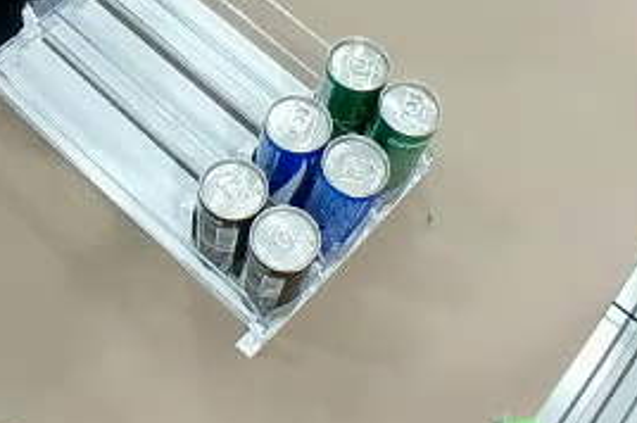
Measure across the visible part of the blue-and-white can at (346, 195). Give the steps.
True size ≈ 4.6 cm
Opposite edges: (315, 184), (374, 205)
Size in pixels = √((374 − 315)² + (205 − 184)²) = 63 px
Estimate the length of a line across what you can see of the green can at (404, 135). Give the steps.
True size ≈ 4.4 cm
Opposite edges: (374, 128), (430, 142)
Size in pixels = √((430 − 374)² + (142 − 128)²) = 58 px
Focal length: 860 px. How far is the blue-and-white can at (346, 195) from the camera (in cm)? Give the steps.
Distance = focal length × true size ÷ size in pixels = 860 × 4.6 ÷ 63 = 62.8 cm
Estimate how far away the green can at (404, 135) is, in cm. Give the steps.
Distance = focal length × true size ÷ size in pixels = 860 × 4.4 ÷ 58 = 65.2 cm
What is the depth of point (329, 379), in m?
0.699
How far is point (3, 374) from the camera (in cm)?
66.8
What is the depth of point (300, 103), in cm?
65.0
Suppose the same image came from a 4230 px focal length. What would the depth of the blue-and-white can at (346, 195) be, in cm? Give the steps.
Distance = focal length × true size ÷ size in pixels = 4230 × 4.6 ÷ 63 = 308.9 cm
